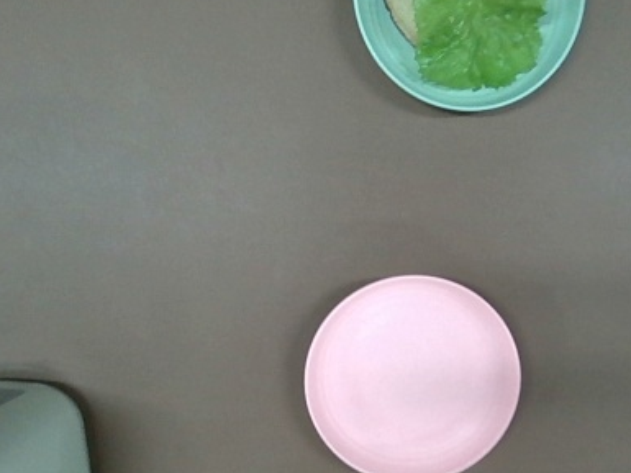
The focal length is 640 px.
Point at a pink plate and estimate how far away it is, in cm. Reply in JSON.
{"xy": [413, 364], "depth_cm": 60.2}
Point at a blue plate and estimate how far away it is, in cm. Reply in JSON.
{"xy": [390, 51], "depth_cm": 54.5}
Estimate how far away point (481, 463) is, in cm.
62.7
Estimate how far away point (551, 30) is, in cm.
54.9
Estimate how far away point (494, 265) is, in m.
0.596
